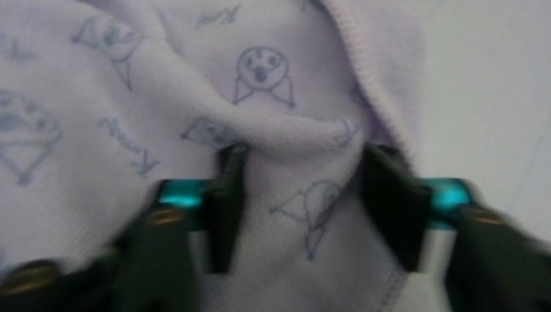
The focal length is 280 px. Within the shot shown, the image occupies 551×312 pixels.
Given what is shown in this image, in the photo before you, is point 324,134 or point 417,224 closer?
point 417,224

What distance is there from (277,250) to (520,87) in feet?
0.451

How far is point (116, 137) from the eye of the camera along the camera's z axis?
136mm

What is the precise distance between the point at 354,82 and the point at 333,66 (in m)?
0.016

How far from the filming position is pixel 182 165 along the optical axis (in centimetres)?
12.8

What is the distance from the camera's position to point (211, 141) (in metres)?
0.127

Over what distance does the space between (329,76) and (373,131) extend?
0.041 meters

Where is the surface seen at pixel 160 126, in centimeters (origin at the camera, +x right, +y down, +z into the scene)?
(-5.4, -1.4, 13.4)

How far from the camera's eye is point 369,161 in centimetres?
9.8

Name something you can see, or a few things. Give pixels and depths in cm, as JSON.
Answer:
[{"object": "stitched hem", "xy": [374, 85], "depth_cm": 12.4}]

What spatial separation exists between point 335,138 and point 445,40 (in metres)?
0.093

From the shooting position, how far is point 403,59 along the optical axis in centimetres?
13.3

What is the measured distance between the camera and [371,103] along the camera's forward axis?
0.403 ft

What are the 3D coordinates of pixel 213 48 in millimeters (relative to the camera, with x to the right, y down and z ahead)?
(-35, -61, 161)

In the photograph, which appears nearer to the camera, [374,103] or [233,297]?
[233,297]

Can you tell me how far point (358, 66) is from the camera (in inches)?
5.12

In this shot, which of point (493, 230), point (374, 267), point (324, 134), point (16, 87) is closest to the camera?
point (493, 230)

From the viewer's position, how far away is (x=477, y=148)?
0.118m
